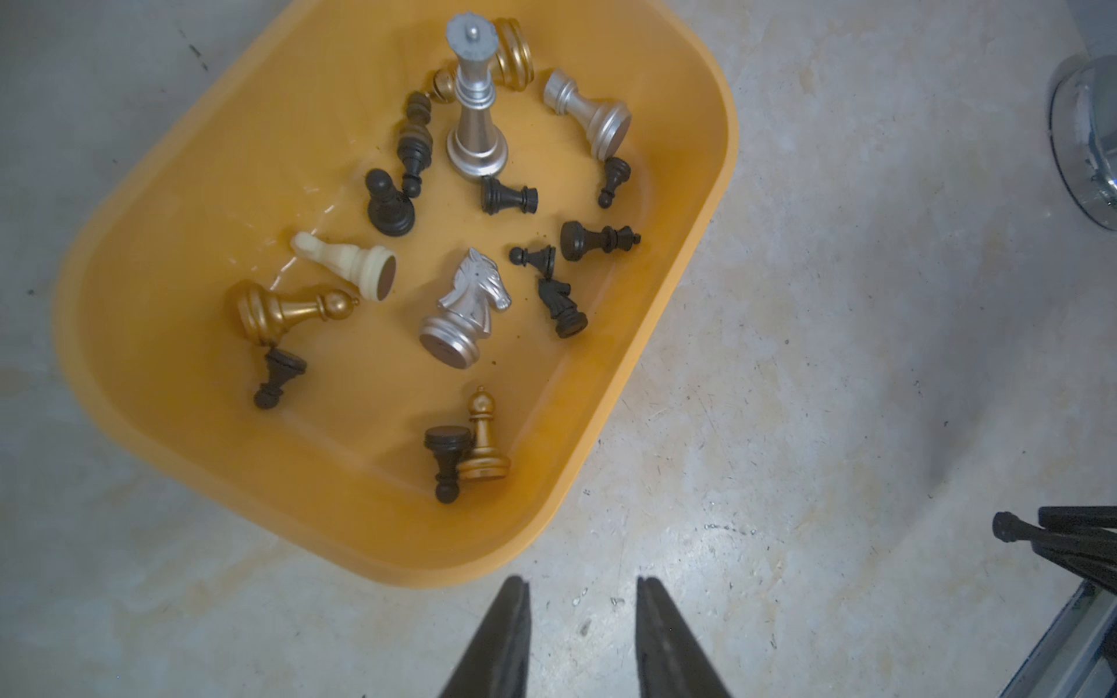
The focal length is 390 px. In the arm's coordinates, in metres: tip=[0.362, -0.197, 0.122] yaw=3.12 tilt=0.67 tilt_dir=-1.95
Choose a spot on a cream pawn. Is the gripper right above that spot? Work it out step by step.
Cream pawn: pixel (345, 260)
Spot straight below the gripper: (534, 536)
Offset right in the picture ≈ -0.077 m
Offset up in the picture ≈ 0.102 m
Picture right, in the arm's axes = (cos(yaw), sin(yaw)) = (cos(3.12), sin(3.12)) = (-1.000, 0.022)
Picture up, in the arm's axes = (-sin(yaw), cos(yaw)) = (-0.022, -1.000)
Move = offset right × picture right + offset up × picture up = -0.077 × (-1.000, 0.022) + 0.102 × (-0.022, -1.000) = (0.075, -0.104) m
New position = tip + move = (0.362, -0.197) + (0.075, -0.104) = (0.437, -0.301) m
Distance to move = √(0.075² + (-0.104)²) = 0.128 m
Lined up (within 0.02 m)? 0.128 ≥ 0.02, so no
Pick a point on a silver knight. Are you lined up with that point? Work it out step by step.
Silver knight: pixel (469, 303)
Spot straight below the gripper: (534, 536)
Offset right in the picture ≈ -0.024 m
Offset up in the picture ≈ 0.090 m
Picture right, in the arm's axes = (cos(yaw), sin(yaw)) = (cos(3.12), sin(3.12)) = (-1.000, 0.022)
Picture up, in the arm's axes = (-sin(yaw), cos(yaw)) = (-0.022, -1.000)
Move = offset right × picture right + offset up × picture up = -0.024 × (-1.000, 0.022) + 0.090 × (-0.022, -1.000) = (0.022, -0.091) m
New position = tip + move = (0.362, -0.197) + (0.022, -0.091) = (0.384, -0.288) m
Distance to move = √(0.022² + (-0.091)²) = 0.094 m
Lined up (within 0.02 m)? 0.094 ≥ 0.02, so no
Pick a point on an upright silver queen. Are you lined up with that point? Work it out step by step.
Upright silver queen: pixel (476, 97)
Spot straight below the gripper: (534, 536)
Offset right in the picture ≈ -0.025 m
Offset up in the picture ≈ 0.164 m
Picture right, in the arm's axes = (cos(yaw), sin(yaw)) = (cos(3.12), sin(3.12)) = (-1.000, 0.022)
Picture up, in the arm's axes = (-sin(yaw), cos(yaw)) = (-0.022, -1.000)
Move = offset right × picture right + offset up × picture up = -0.025 × (-1.000, 0.022) + 0.164 × (-0.022, -1.000) = (0.021, -0.165) m
New position = tip + move = (0.362, -0.197) + (0.021, -0.165) = (0.383, -0.362) m
Distance to move = √(0.021² + (-0.165)²) = 0.166 m
Lined up (within 0.02 m)? 0.166 ≥ 0.02, so no
